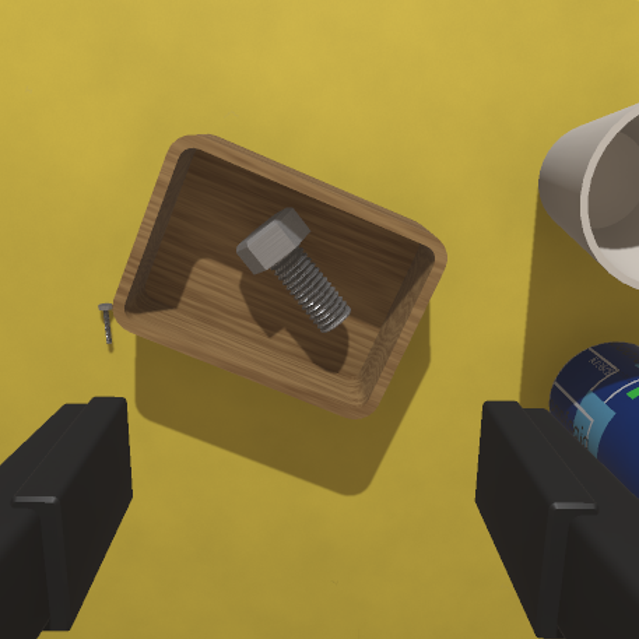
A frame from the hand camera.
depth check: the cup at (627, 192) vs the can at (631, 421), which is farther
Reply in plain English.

Probably the cup.

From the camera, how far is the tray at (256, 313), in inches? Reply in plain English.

13.8 in.

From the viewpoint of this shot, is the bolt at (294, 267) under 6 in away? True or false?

false

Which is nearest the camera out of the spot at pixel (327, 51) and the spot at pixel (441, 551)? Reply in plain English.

Closer: the spot at pixel (327, 51)

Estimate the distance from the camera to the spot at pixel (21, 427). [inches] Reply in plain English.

Roughly 14.6 in.

